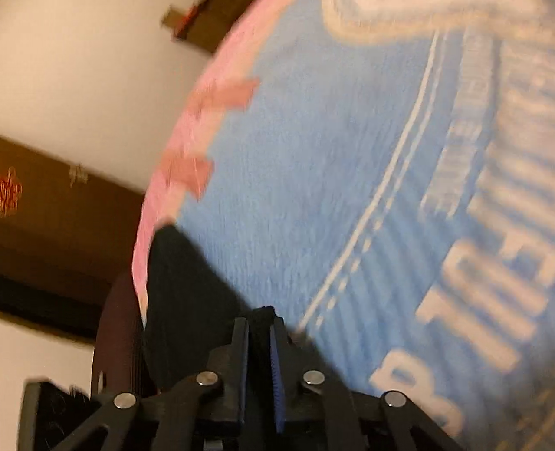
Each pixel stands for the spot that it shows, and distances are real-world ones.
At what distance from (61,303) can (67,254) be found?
1.612 ft

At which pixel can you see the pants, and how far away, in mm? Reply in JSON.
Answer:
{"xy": [183, 287], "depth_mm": 215}

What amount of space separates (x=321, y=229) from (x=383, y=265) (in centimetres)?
4.5

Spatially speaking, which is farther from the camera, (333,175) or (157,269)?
(157,269)

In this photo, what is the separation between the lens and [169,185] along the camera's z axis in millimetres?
386

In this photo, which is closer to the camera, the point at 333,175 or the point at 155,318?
the point at 333,175

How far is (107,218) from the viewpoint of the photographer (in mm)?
1652

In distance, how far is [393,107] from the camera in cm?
13.6

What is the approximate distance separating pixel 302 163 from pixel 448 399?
16.1cm

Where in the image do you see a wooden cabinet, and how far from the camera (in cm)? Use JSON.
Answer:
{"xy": [36, 218], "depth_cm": 133.6}

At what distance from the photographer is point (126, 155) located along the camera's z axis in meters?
1.74

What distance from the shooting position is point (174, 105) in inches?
71.66

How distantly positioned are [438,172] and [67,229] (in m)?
2.12

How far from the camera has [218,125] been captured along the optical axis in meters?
0.33

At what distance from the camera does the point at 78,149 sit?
151.7 cm

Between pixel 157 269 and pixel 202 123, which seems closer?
pixel 157 269

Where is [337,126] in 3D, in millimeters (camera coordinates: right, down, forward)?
(40, -67, 167)

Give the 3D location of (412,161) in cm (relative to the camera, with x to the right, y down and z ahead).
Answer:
(6.6, -3.3, 11.7)

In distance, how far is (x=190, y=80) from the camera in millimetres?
1811
